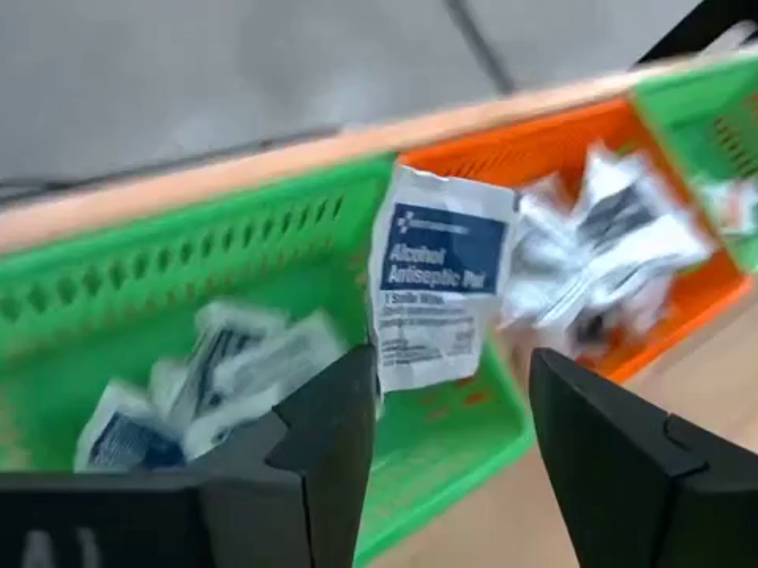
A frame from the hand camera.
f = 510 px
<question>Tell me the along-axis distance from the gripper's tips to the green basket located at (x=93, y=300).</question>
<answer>about 44 mm</answer>
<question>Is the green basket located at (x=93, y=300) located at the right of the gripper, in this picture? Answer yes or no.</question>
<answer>no</answer>
